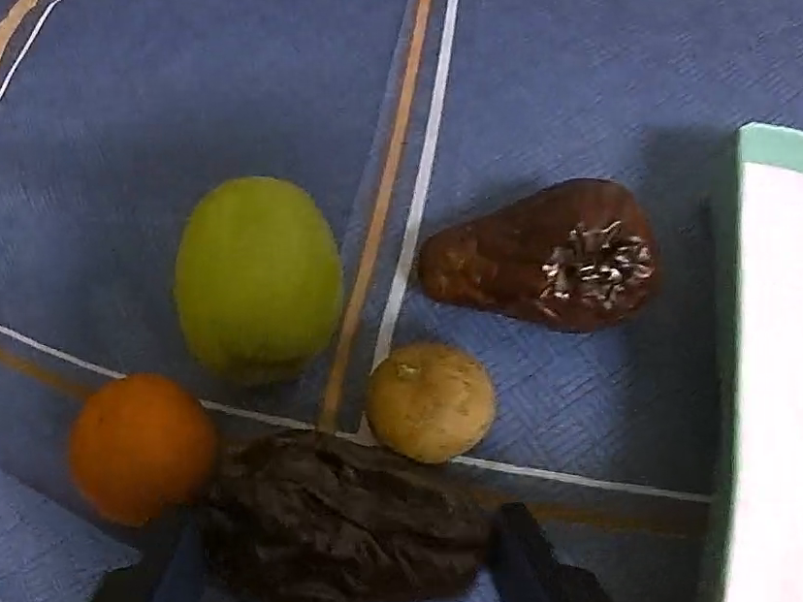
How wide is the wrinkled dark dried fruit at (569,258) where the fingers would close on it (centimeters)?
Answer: 2.9 cm
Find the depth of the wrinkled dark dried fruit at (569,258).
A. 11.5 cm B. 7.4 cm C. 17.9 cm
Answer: A
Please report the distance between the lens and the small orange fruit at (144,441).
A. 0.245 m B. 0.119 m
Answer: B
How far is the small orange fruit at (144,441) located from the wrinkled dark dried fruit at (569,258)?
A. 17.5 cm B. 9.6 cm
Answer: B
